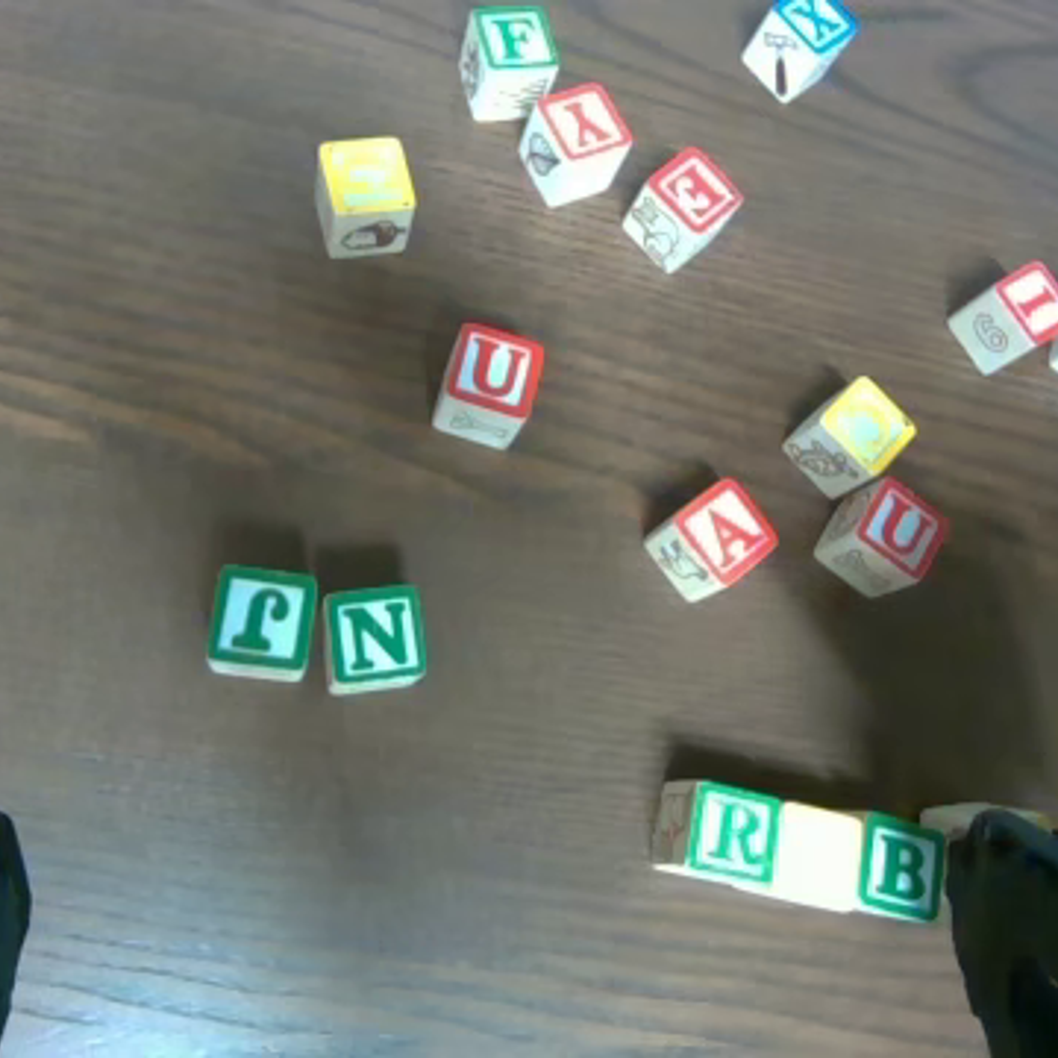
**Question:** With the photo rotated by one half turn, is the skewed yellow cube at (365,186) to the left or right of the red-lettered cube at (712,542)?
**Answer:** Right

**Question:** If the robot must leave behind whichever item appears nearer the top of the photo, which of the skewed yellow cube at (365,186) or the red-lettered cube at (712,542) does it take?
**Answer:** The red-lettered cube

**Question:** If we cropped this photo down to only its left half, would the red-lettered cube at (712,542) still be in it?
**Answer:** No

